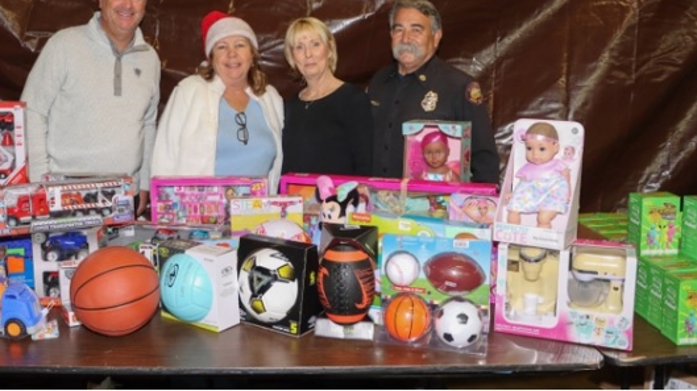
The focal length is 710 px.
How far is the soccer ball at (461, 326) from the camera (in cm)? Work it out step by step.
Endpoints: (458, 297), (458, 348)
Real size ≈ 16.9 cm
Apparent size = 348 - 297 = 51 px
Depth = focal length * real size / apparent size = 710 * 16.9 / 51 = 235.3 cm
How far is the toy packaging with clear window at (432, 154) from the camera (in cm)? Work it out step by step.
Endpoints: (403, 150), (471, 150)
Real size ≈ 30.0 cm
Apparent size = 471 - 403 = 68 px
Depth = focal length * real size / apparent size = 710 * 30.0 / 68 = 313.2 cm
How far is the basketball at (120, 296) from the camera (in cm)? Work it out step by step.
Endpoints: (69, 291), (159, 291)
Real size ≈ 30.6 cm
Apparent size = 159 - 69 = 90 px
Depth = focal length * real size / apparent size = 710 * 30.6 / 90 = 241.4 cm
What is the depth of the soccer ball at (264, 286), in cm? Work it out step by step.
Endpoints: (268, 247), (268, 324)
Real size ≈ 26.6 cm
Apparent size = 324 - 247 = 77 px
Depth = focal length * real size / apparent size = 710 * 26.6 / 77 = 245.3 cm
